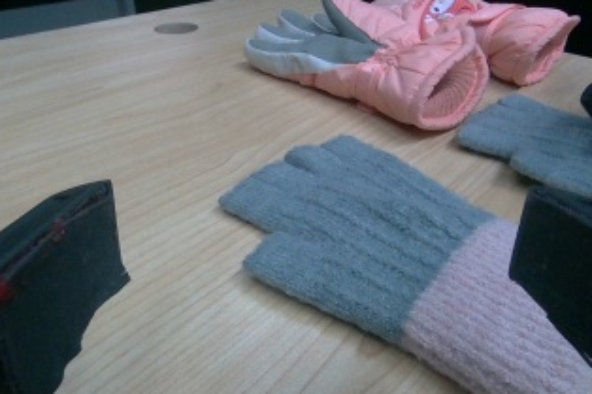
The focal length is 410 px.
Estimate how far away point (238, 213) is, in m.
0.197
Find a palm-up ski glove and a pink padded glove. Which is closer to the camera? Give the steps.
Palm-up ski glove: at (417, 78), depth ≈ 25.0 cm
Pink padded glove: at (523, 32), depth ≈ 31.6 cm
Compare the depths: 25.0 < 31.6
Closer to the camera: palm-up ski glove
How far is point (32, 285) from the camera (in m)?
0.066
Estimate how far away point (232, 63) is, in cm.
37.8
